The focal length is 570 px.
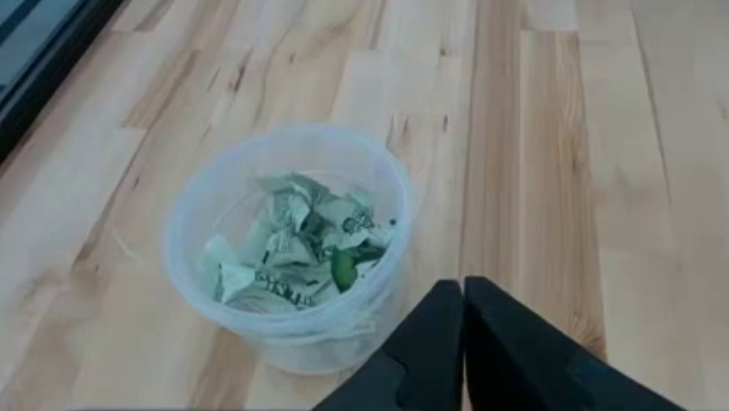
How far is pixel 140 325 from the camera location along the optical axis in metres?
0.319

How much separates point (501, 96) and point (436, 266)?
0.477 ft

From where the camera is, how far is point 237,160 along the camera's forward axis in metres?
0.270

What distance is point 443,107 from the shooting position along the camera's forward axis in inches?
15.52

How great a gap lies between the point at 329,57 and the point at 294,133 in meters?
0.191

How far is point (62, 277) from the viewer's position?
0.346 metres

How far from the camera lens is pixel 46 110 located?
447mm

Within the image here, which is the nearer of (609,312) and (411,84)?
(609,312)

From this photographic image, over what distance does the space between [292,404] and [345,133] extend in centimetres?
13.2

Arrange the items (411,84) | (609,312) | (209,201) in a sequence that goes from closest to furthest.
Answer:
(209,201) < (609,312) < (411,84)

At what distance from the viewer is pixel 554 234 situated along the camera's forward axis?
0.317 metres

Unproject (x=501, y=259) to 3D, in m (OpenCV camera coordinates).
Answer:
(0.076, 0.030, 0.312)

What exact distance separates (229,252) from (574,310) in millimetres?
172

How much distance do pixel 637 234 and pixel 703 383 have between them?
0.087 m

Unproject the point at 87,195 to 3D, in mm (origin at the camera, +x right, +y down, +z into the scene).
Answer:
(-177, -6, 385)

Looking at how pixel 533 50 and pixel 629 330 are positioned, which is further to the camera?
pixel 533 50

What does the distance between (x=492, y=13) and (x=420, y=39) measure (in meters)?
0.066

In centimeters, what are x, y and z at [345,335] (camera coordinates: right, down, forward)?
(-0.7, 5.5, 24.3)

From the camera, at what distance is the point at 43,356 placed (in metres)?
0.315

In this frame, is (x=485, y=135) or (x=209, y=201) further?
(x=485, y=135)

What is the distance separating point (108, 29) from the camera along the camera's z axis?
0.510 meters

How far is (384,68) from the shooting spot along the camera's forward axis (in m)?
0.429

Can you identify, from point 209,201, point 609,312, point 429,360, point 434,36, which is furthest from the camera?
point 434,36
